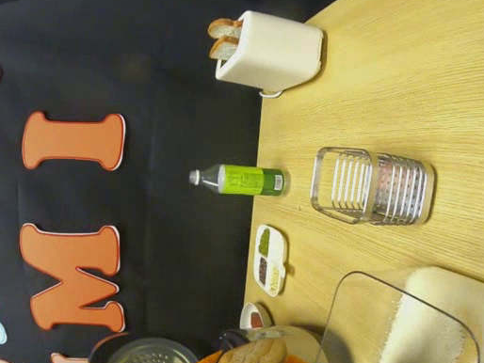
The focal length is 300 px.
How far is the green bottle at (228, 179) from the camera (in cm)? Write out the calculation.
Actual size ≈ 19.4 cm
Opposite edges: (189, 176), (285, 185)
Apparent size = √((285 − 189)² + (185 − 176)²) = 96 px
Depth = focal length × actual size / apparent size = 300 × 19.4 / 96 = 60.6 cm
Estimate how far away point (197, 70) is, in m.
0.73
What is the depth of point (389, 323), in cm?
31.1
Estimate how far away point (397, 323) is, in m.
0.30
